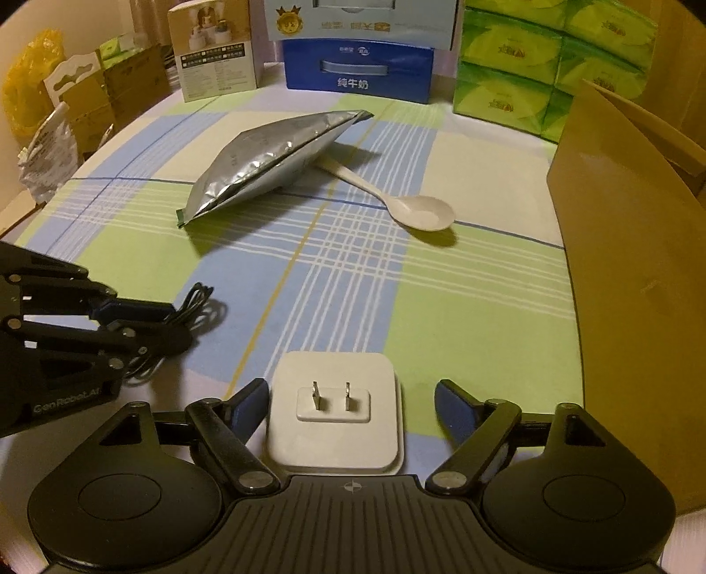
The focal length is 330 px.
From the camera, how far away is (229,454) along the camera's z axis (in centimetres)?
6.6

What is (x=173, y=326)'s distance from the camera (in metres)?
0.169

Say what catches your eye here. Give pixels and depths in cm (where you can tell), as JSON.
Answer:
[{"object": "cable", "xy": [202, 304]}, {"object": "white plug charger", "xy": [336, 410], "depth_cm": 11.7}, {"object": "tall cardboard box", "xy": [639, 286]}]

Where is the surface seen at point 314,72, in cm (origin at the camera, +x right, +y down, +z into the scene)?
(-5.7, -34.6, 40.0)

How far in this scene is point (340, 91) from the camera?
1.365 feet

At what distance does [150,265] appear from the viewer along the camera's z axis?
22.3 centimetres

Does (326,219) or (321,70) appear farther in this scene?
(321,70)

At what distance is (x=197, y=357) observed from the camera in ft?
0.586

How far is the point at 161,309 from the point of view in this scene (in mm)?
169

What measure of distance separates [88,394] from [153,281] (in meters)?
0.137

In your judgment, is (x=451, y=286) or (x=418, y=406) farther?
(x=451, y=286)

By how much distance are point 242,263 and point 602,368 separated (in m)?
0.244

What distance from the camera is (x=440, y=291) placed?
0.210 metres

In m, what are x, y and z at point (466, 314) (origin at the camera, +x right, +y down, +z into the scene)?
(0.071, 0.006, 0.200)

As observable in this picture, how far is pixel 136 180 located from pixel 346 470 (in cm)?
37.1

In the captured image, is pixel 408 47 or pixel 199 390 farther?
pixel 408 47

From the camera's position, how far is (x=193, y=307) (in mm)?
183

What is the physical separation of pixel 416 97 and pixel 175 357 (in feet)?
1.429
